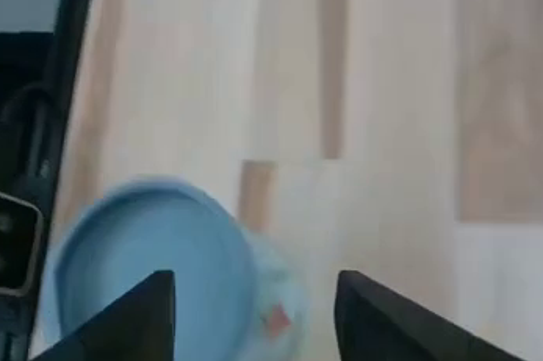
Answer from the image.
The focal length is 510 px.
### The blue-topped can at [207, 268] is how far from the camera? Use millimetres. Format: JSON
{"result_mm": 136}

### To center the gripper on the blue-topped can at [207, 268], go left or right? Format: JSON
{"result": "left"}

